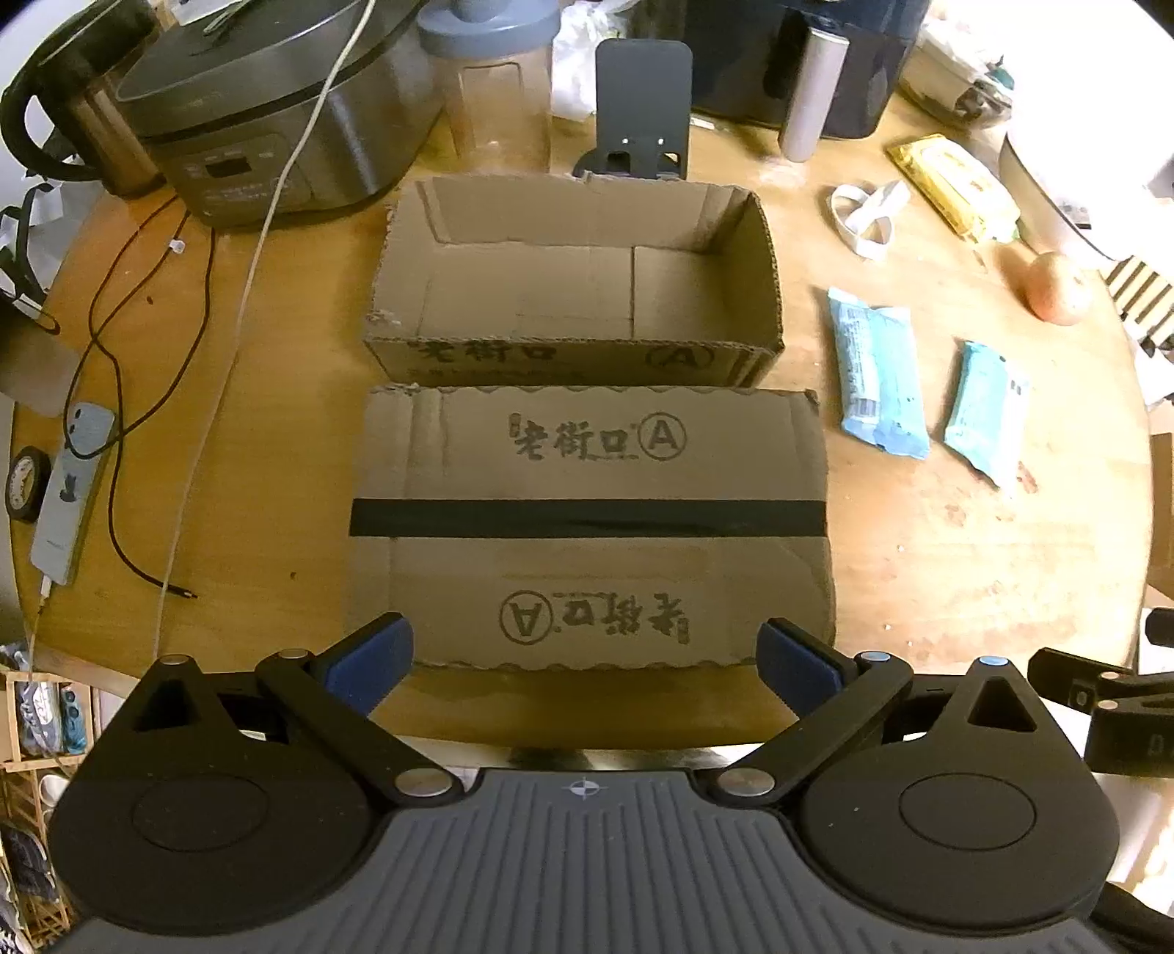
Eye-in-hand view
Input: Which side of centre, left or right, is the only one the rice cooker is present in?
Output: left
Input: Because of the rice cooker, which side of the frame is the safe lane, right or left?
Output: right
